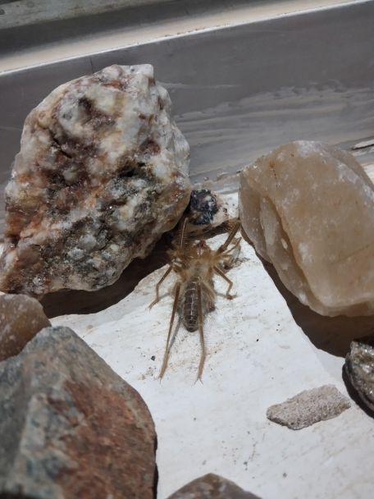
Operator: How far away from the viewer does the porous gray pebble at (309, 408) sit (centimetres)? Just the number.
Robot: 17.4
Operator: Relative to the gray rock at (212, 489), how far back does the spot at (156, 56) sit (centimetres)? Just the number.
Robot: 3.6
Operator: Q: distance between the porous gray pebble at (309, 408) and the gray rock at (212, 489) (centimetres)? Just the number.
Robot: 3.6
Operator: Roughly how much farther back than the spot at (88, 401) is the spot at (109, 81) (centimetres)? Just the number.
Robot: 2.4
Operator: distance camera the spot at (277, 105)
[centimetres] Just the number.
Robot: 21.4
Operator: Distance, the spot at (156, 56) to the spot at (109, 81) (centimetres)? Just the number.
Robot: 2.1
